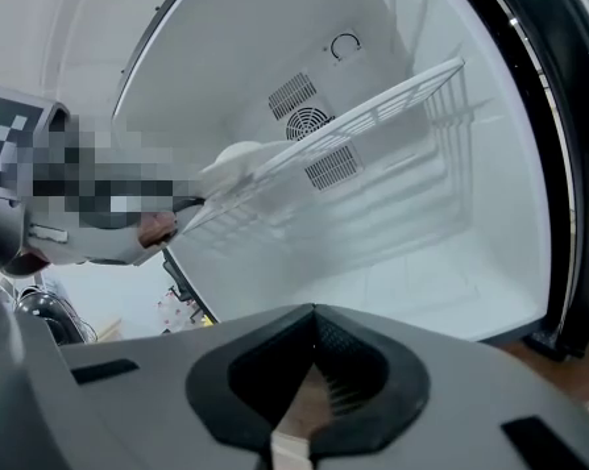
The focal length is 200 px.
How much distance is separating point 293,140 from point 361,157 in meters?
0.124

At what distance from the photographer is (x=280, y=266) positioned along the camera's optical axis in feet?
1.404

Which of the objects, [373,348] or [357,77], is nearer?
[373,348]

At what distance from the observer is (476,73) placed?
2.69 inches

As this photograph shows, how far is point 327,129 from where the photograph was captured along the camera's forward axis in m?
0.134

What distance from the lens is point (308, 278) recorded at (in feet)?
1.372

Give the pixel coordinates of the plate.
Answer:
[235,162]

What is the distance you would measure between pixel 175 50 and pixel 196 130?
18.2 cm

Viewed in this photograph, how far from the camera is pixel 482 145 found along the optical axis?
0.357ft

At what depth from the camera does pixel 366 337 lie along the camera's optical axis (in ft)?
0.244

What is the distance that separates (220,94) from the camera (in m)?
0.289

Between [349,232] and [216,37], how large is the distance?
0.368 metres

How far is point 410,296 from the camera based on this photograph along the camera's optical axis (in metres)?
0.221

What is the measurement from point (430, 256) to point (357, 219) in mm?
141

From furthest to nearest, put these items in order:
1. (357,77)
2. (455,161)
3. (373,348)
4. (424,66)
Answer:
(357,77) > (455,161) > (424,66) > (373,348)

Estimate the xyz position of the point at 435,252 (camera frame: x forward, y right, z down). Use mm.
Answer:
(256, 210, 31)

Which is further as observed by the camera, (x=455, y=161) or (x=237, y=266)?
(x=237, y=266)

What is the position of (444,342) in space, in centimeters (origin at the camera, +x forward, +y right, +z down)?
(6.1, 5.6, 4.4)
